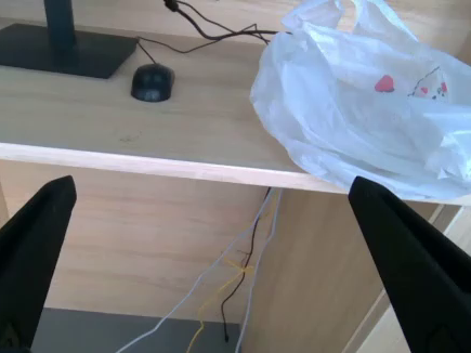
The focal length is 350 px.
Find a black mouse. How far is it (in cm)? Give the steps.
Location: (152, 80)
Endpoints: (132, 83), (172, 83)
Span in the image = 172 − 132 = 40 px
True span ≈ 4.7 cm
Depth = focal length × true span / span in the image = 350 × 4.7 / 40 = 41.1 cm
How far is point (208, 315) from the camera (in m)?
1.161
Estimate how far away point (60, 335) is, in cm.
112.9
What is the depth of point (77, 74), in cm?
46.0
